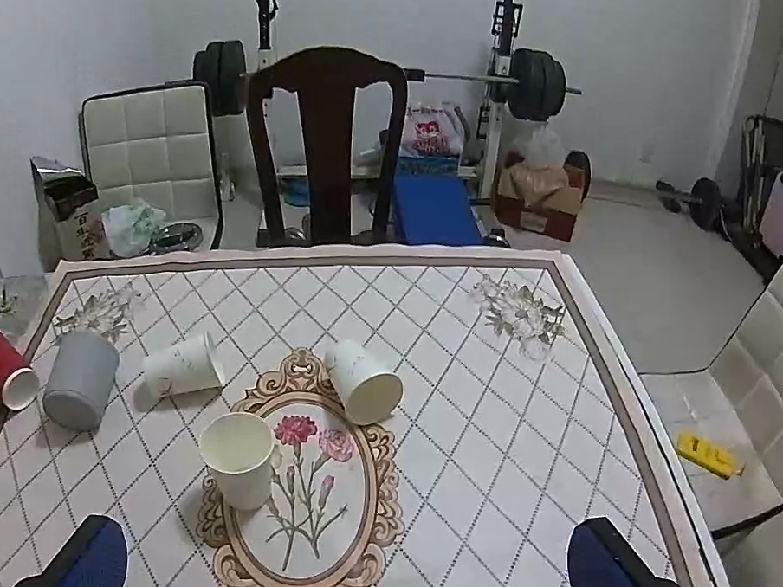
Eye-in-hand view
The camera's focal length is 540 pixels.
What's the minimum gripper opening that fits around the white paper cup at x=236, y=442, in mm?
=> My estimate is 65 millimeters.
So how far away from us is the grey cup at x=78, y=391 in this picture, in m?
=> About 0.560 meters from the camera.
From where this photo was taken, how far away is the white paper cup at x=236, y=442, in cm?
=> It's about 50.0 centimeters away.
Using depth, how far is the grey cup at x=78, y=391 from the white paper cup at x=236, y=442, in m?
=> roughly 0.217 meters
